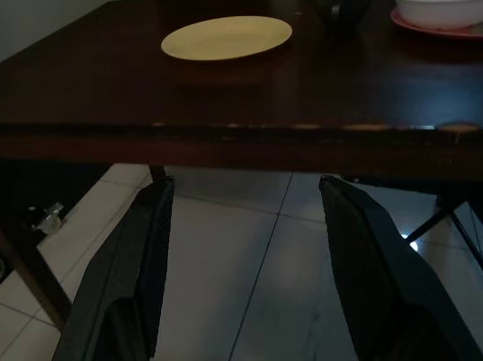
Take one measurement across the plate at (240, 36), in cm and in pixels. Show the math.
Physical size ≈ 20.9 cm
Edges: (161, 46), (291, 30)
Apparent size = √((291 − 161)² + (46 − 30)²) = 131 px
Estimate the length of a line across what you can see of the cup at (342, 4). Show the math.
Physical size ≈ 8.0 cm
Edges: (315, 4), (370, 4)
Apparent size = 370 − 315 = 55 px
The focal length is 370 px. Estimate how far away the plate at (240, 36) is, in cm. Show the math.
Depth = focal length × physical size ÷ apparent size = 370 × 20.9 ÷ 131 = 59.0 cm
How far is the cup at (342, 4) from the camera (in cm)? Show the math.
Depth = focal length × physical size ÷ apparent size = 370 × 8.0 ÷ 55 = 53.8 cm
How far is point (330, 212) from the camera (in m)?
0.097
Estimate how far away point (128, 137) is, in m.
0.403
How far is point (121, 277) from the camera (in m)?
0.065
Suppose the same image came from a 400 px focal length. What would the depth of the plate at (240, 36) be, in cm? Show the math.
Depth = focal length × physical size ÷ apparent size = 400 × 20.9 ÷ 131 = 63.8 cm
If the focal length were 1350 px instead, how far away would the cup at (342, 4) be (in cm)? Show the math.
Depth = focal length × physical size ÷ apparent size = 1350 × 8.0 ÷ 55 = 196.4 cm
